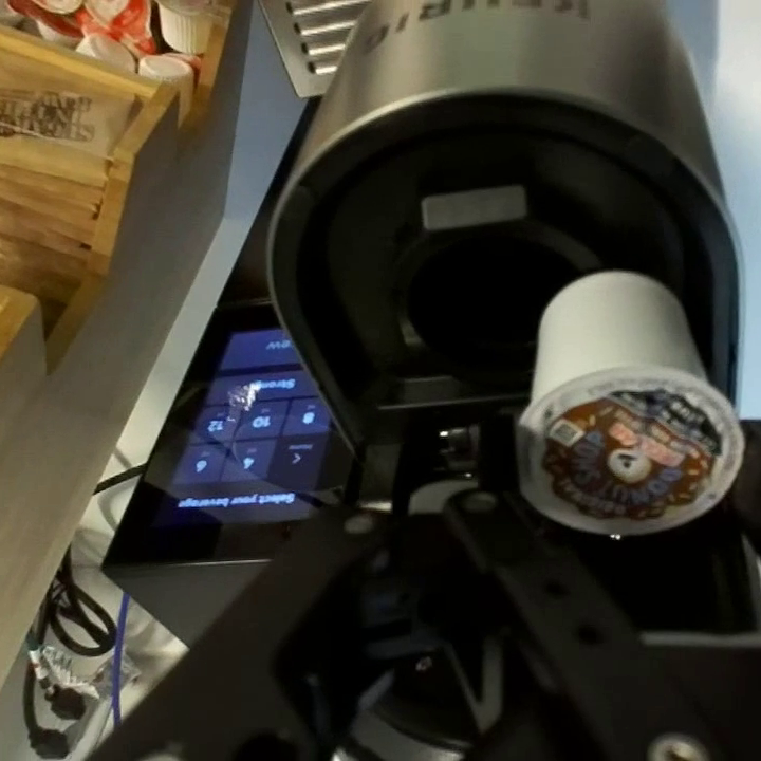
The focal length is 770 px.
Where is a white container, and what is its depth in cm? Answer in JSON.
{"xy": [630, 447], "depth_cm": 16.0}
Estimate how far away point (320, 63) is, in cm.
41.4
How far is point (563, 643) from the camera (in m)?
0.09
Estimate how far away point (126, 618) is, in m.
0.86
